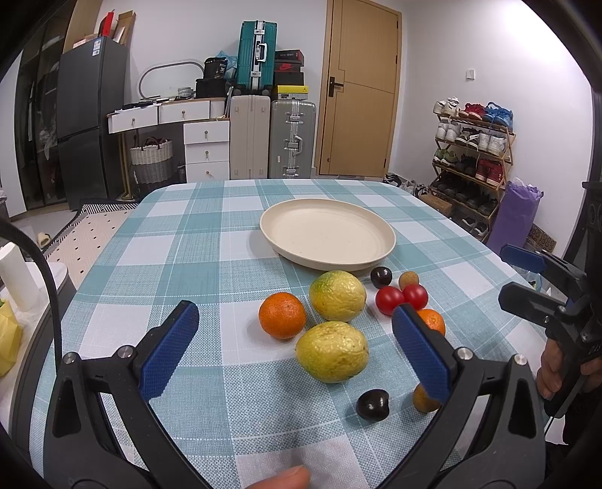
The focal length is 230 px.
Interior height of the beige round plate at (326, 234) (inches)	0.9
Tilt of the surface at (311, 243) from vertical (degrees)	89
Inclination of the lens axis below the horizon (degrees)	32
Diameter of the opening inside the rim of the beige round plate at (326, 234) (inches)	7.5
